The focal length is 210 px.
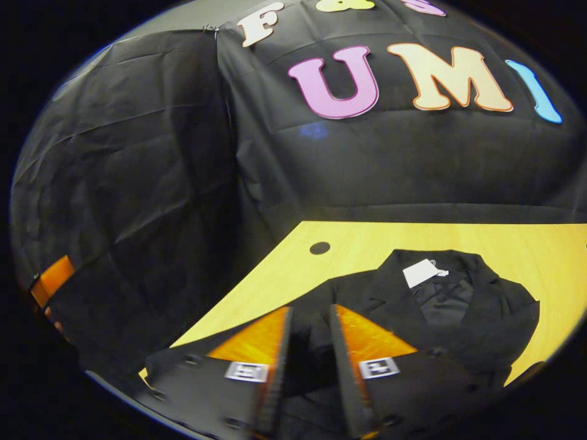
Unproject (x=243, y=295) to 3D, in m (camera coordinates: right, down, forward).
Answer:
(-0.116, 0.191, 0.430)

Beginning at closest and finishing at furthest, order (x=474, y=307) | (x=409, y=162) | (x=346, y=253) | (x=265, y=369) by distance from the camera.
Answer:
(x=265, y=369) → (x=474, y=307) → (x=346, y=253) → (x=409, y=162)

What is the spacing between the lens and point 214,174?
77.4 centimetres

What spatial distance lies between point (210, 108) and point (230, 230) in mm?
617

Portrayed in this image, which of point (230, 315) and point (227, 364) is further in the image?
point (230, 315)

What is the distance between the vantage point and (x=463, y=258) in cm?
29.1

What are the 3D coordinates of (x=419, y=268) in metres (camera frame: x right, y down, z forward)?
(0.244, 0.102, 0.337)

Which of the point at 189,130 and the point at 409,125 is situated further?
the point at 189,130

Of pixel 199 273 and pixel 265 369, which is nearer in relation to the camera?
pixel 265 369

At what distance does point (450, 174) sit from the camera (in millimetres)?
502

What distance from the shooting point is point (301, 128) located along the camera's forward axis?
706 mm

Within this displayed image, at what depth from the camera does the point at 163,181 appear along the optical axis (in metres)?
0.584

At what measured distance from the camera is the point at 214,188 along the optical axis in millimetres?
774

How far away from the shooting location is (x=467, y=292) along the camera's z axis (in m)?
0.230

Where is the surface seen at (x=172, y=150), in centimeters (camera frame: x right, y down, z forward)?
(-42.8, -29.0, 60.9)

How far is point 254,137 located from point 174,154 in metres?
0.353

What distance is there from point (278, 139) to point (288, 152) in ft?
0.251

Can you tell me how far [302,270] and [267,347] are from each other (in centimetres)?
38.7

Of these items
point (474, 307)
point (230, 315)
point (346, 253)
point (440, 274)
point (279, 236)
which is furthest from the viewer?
point (279, 236)

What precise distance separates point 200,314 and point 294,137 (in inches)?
32.82

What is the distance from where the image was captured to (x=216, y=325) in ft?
1.139

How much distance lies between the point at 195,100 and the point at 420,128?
82.7 cm

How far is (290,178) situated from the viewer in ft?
2.794
